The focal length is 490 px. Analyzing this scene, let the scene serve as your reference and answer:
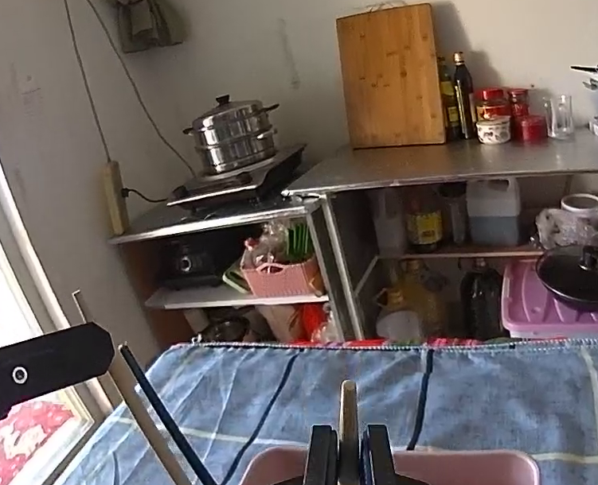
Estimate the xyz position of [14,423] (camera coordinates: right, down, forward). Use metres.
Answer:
(-1.330, 0.765, 1.866)

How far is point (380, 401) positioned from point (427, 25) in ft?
4.015

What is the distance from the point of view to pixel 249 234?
1519 millimetres

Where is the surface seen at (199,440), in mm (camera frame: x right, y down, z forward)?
(-108, 204, 476)

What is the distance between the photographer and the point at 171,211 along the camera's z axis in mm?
1543

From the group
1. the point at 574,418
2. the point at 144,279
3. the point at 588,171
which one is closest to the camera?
the point at 574,418

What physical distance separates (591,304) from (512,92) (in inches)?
26.08

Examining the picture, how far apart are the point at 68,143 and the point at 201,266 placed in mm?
599

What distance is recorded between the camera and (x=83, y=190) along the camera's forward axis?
1437mm

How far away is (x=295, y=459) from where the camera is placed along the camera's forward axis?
0.798ft

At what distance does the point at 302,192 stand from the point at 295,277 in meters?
0.247

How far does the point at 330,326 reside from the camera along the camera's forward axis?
1.535m

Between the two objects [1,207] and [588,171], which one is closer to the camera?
[588,171]

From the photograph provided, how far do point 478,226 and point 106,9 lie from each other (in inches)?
57.20

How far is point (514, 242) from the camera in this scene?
137.2cm

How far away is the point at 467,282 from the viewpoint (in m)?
1.557

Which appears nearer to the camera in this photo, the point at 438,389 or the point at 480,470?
the point at 480,470

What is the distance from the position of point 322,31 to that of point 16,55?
3.146 feet

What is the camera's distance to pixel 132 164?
161.4 cm

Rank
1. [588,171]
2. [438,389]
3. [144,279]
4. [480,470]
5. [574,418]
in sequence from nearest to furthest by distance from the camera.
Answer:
[480,470]
[574,418]
[438,389]
[588,171]
[144,279]

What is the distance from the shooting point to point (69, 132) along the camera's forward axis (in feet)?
4.581

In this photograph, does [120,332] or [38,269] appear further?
[120,332]

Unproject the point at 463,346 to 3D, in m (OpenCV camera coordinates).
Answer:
(0.178, 0.110, 0.502)
